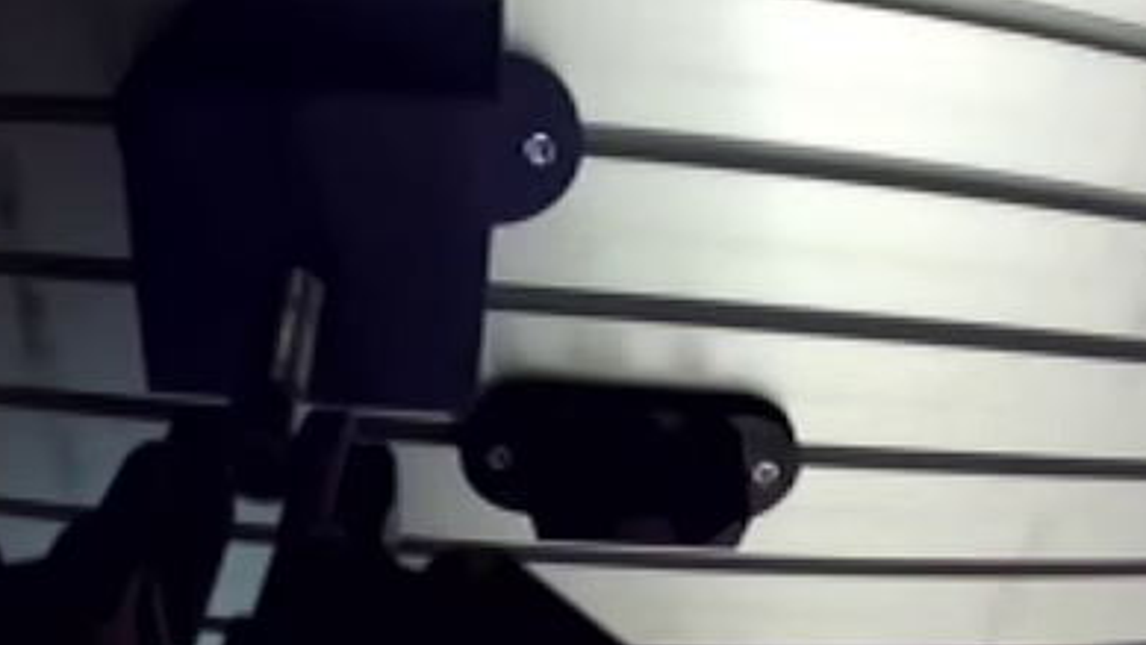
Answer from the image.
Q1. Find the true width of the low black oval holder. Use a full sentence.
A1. The real-world width of the low black oval holder is close to 4.7cm.

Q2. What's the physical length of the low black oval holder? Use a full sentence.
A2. Based on the photo, the length of the low black oval holder is estimated at 10.5cm.

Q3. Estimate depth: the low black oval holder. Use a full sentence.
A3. The camera is separated from the low black oval holder by 33.0cm.

